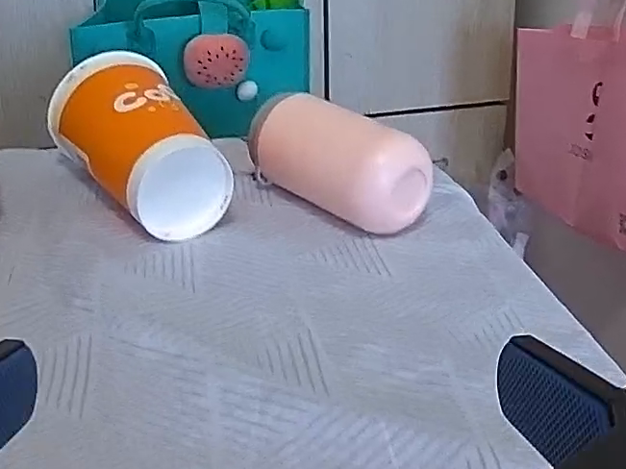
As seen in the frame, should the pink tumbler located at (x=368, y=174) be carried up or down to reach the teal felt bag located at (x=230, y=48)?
Up
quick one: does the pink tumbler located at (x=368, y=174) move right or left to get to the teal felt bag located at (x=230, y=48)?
Left
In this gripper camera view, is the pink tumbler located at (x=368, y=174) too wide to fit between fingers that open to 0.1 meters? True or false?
False
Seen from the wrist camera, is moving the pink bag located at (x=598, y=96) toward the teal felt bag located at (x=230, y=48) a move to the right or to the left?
Left
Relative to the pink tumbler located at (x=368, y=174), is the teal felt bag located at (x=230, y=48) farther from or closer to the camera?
Farther
